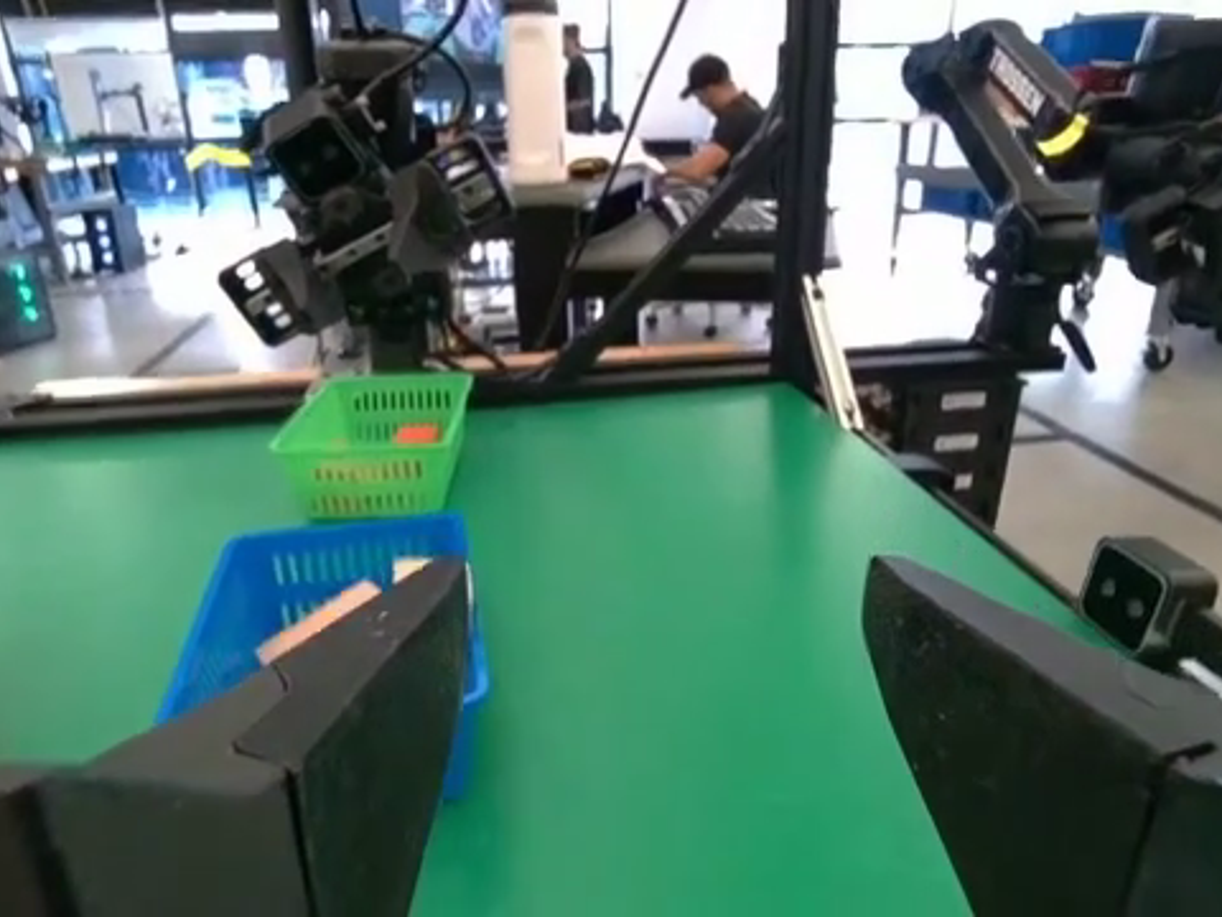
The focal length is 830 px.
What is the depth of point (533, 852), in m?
0.294
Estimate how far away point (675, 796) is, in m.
0.316
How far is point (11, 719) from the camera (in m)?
0.364
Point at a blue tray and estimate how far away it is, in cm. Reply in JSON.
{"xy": [288, 569], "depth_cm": 40.5}
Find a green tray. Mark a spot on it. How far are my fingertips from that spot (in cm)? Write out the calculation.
Where the fingertips would meet: pixel (669, 611), depth ≈ 11.0 cm
Green tray: pixel (362, 475), depth ≈ 51.9 cm
Ahead = object depth − fingertip depth = 51.9 − 11.0 = 40.9 cm
Right of the fingertips ≈ -15.5 cm
Down from the fingertips ≈ -1.4 cm
Distance = √(ahead² + right² + down²) = √(40.9² + (-15.5)² + (-1.4)²) = 43.8 cm
